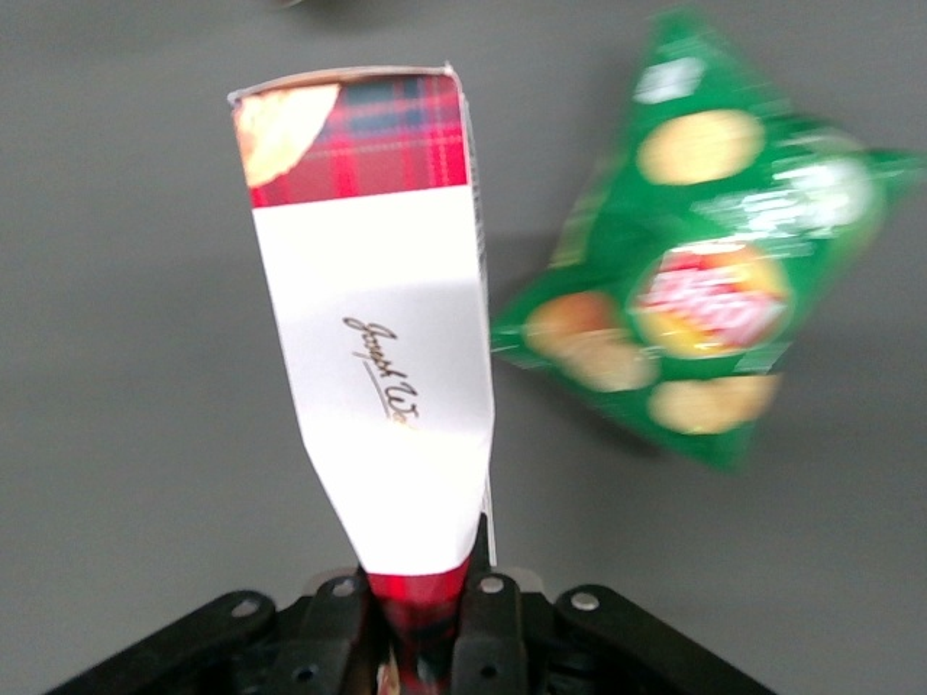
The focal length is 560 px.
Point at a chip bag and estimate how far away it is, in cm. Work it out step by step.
Pixel: (695, 290)
Edge pixels: (594, 406), (786, 99)
Span in pixels = √((786 − 594)² + (406 − 99)²) = 362 px
Physical span ≈ 19.4 cm
Depth = focal length × physical span ÷ span in pixels = 560 × 19.4 ÷ 362 = 30.0 cm
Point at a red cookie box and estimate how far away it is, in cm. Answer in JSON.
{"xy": [370, 319], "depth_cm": 10.7}
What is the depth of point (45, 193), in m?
0.367
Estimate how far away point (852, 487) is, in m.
0.372
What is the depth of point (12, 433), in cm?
41.9
